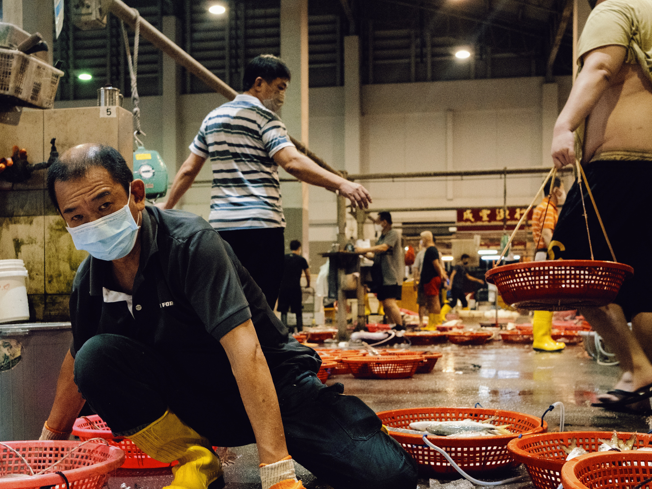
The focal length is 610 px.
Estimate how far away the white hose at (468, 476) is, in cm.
214.5
